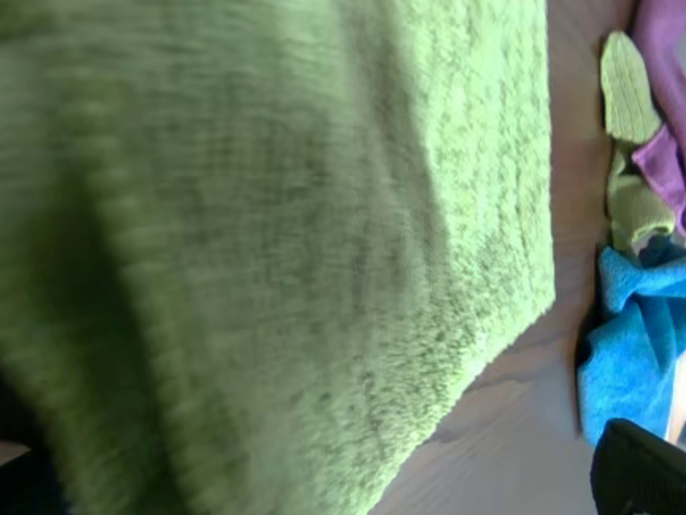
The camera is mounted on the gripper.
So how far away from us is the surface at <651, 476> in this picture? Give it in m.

roughly 0.075 metres

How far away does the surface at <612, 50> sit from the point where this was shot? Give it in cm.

roughly 32.8 centimetres

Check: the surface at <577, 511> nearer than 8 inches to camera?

no

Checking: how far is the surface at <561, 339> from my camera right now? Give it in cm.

roughly 33.8 centimetres

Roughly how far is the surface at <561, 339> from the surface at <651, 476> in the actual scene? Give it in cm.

roughly 28.2 centimetres

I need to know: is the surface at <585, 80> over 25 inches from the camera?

no

